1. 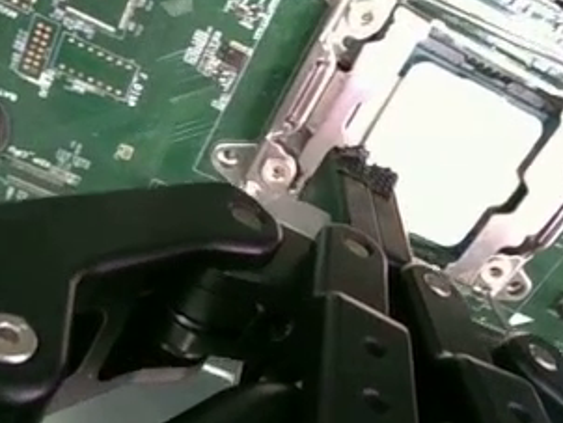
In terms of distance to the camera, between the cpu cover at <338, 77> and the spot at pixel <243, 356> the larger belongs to the cpu cover at <338, 77>.
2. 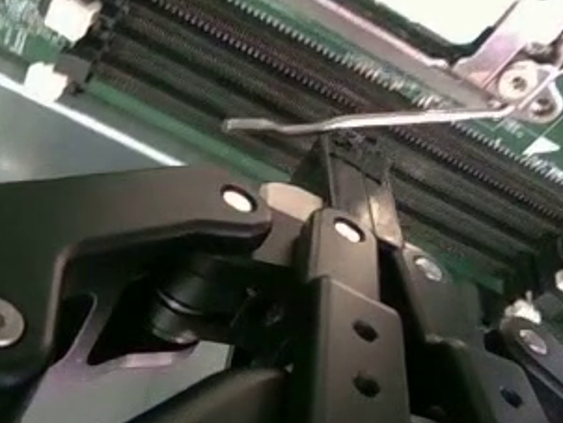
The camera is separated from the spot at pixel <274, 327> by 0.108m.
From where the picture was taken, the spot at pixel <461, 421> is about 0.093m away.
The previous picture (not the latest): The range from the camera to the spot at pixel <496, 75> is 0.182m.
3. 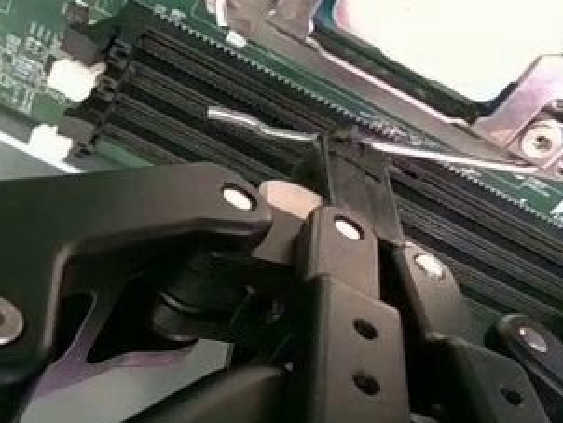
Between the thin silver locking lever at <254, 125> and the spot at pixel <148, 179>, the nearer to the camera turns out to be the spot at pixel <148, 179>.
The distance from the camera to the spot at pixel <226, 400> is 0.083m.
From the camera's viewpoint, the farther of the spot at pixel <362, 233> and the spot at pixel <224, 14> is the spot at pixel <224, 14>.
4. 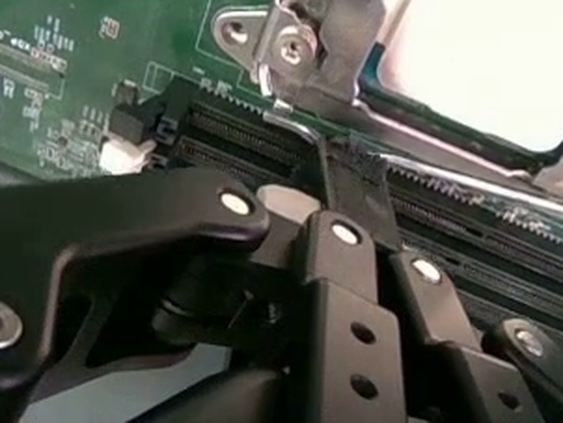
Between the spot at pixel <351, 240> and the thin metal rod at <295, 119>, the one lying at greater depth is the thin metal rod at <295, 119>.
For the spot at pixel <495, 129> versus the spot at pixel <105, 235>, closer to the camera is the spot at pixel <105, 235>.
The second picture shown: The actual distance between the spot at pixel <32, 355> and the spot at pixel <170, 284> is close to 0.039m.
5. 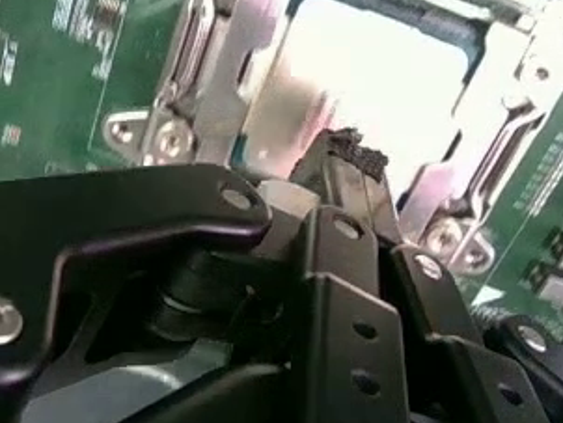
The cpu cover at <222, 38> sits 0.158m from the camera.
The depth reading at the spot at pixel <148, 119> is 0.174m.
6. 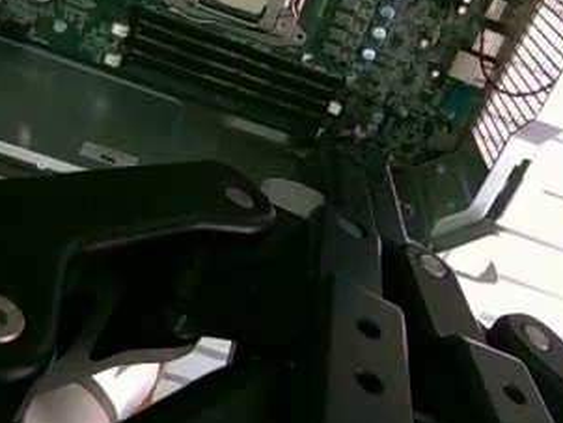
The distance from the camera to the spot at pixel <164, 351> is 0.112m.
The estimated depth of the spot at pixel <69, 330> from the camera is 0.097m.
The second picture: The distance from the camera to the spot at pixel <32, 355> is 0.072m.
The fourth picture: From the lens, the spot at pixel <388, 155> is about 0.158m away.
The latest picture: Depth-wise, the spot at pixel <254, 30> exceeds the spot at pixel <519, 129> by 0.117m.
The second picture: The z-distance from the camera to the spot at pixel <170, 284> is 0.110m.
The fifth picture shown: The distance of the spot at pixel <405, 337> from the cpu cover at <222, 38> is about 0.079m.
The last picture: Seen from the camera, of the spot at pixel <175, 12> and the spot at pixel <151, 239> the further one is the spot at pixel <175, 12>.
